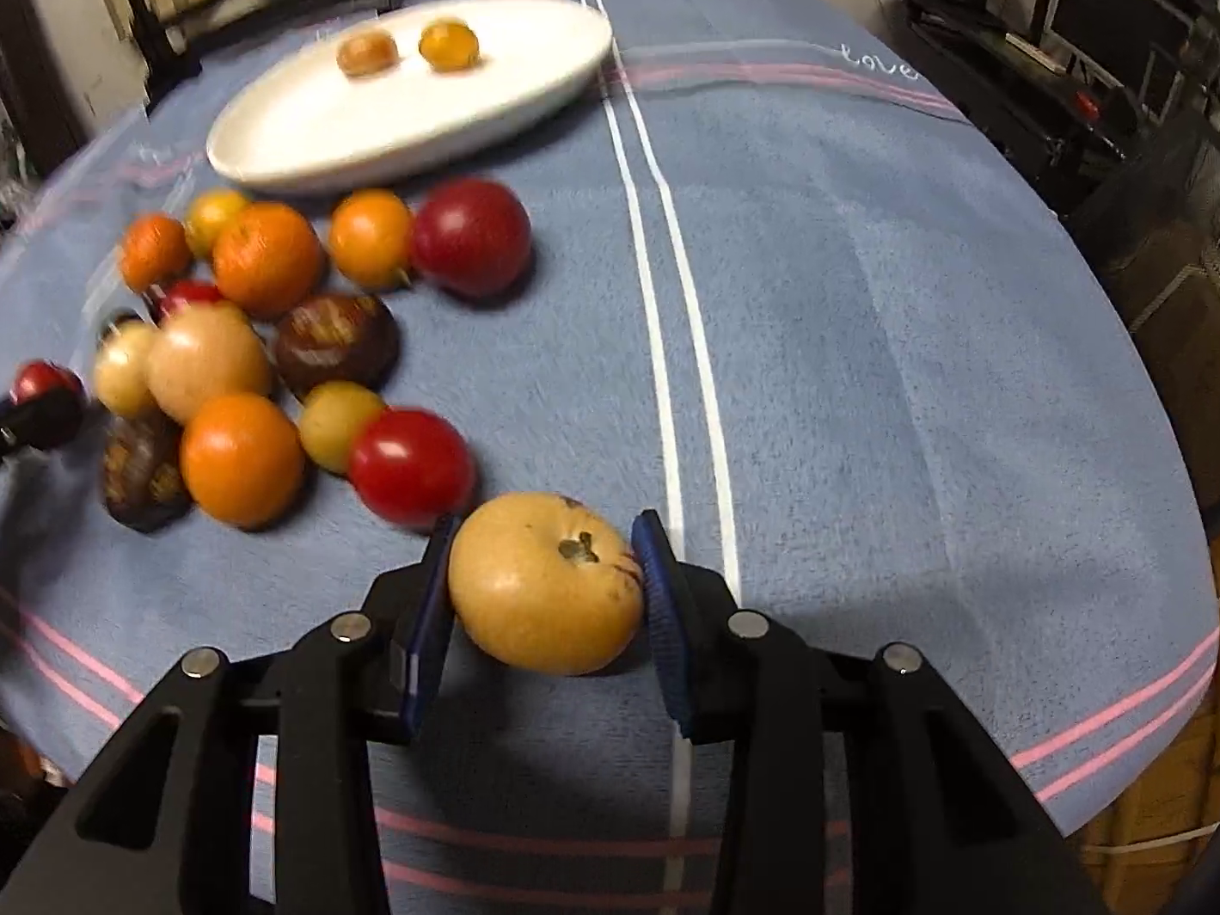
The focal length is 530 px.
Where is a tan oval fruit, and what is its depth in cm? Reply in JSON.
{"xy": [547, 592], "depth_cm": 9.0}
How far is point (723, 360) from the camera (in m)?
0.152
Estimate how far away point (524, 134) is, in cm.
24.1
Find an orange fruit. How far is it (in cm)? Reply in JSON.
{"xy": [241, 449], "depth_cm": 12.6}
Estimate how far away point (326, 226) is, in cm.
22.2
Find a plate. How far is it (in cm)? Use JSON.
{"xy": [308, 127], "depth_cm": 28.8}
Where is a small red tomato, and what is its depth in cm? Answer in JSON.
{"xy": [413, 473], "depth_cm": 12.1}
